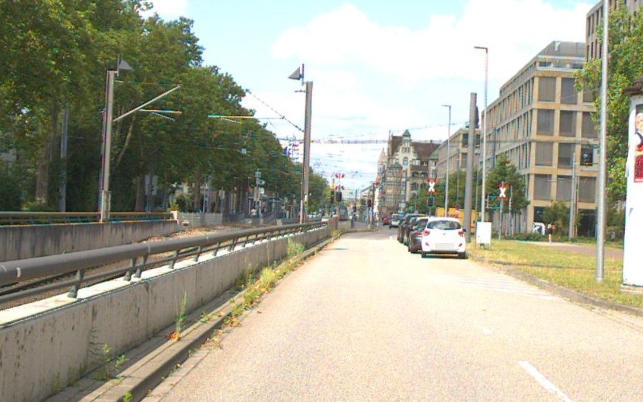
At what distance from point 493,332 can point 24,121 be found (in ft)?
203

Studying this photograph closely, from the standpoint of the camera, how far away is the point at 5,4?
53.4 metres

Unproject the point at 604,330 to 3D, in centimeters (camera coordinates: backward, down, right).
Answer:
(-1710, 184, 421)

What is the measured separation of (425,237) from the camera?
44100 millimetres

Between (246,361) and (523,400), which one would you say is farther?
(246,361)

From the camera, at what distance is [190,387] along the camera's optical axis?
10.7 metres

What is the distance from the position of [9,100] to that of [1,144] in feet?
31.7

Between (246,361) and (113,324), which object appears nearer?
(113,324)

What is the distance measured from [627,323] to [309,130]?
32.2m

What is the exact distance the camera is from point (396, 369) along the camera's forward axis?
40.0ft

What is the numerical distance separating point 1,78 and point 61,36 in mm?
5944

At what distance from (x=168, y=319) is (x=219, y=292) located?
17.8ft

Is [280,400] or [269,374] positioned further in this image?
[269,374]

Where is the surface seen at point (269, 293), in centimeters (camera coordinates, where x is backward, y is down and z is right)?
(-2256, 171, -100)

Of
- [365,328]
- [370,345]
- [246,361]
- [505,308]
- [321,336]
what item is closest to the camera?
[246,361]

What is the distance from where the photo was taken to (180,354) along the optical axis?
12163 millimetres

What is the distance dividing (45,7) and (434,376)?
45693mm

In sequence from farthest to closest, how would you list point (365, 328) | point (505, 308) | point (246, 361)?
point (505, 308), point (365, 328), point (246, 361)

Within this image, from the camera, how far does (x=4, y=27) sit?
181 feet

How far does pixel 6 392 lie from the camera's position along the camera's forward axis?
757cm

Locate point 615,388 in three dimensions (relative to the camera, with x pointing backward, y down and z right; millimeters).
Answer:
(-11011, 1712, 2823)

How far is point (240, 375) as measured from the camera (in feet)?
38.2

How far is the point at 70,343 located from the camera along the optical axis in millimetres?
9238
